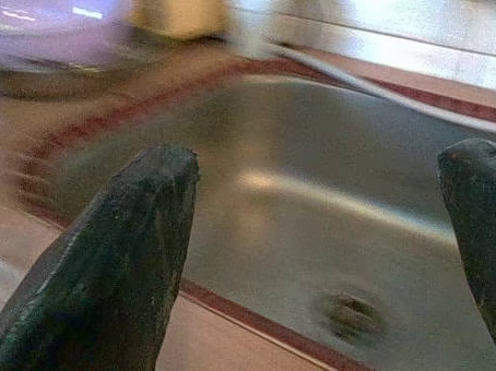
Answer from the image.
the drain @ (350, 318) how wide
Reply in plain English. A gripper closing on the drain @ (350, 318) needs an opening of about 6.3 cm.
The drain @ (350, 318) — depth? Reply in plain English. The drain @ (350, 318) appears at a camera distance of 38.5 cm.
